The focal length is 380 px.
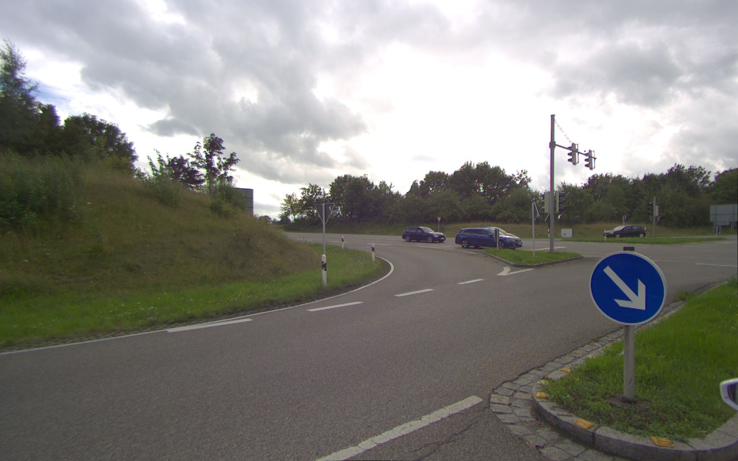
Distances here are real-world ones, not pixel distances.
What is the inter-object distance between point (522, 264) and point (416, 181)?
209 ft

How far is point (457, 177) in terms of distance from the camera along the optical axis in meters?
75.6

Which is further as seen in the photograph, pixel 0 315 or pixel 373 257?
pixel 373 257

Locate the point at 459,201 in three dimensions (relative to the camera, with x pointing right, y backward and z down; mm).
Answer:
(15213, -65618, -5216)

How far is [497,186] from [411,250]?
54915 millimetres

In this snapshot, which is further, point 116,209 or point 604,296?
point 116,209

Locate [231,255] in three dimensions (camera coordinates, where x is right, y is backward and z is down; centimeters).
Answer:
(-527, -1428, 79)

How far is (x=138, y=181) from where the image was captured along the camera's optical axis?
17.2m

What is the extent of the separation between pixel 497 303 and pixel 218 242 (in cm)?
1120

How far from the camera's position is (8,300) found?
8266 millimetres

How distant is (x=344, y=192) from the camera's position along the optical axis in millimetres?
72437

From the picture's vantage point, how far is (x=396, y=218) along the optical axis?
2679 inches

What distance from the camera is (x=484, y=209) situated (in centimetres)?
6743

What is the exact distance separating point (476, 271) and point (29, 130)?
78.6 feet

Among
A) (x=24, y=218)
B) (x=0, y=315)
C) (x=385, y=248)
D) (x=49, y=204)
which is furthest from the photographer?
(x=385, y=248)

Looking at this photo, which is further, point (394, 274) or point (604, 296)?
point (394, 274)

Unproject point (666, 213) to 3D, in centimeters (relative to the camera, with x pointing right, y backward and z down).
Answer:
(4243, -5455, -271)

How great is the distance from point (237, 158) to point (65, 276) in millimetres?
24905

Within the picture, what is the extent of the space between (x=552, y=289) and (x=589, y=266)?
0.38 metres

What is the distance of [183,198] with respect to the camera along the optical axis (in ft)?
60.5

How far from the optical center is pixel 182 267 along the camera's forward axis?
40.1 ft

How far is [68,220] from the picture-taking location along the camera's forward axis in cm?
1159

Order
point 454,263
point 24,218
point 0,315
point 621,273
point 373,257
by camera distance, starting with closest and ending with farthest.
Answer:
point 621,273 < point 0,315 < point 24,218 < point 454,263 < point 373,257
